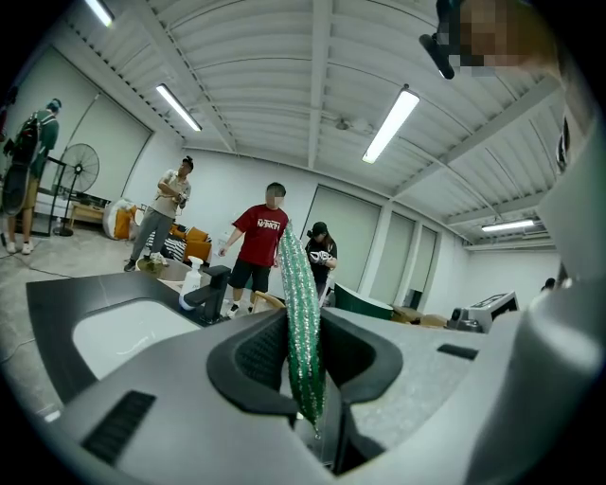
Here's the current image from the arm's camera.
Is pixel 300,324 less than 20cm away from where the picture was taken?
Yes.
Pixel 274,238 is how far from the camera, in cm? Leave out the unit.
156.2
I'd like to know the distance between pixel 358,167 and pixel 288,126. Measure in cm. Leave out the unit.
150.4
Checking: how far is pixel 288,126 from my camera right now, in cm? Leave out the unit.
200.5
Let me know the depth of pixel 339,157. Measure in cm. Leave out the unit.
243.9
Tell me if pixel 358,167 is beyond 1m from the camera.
Yes.
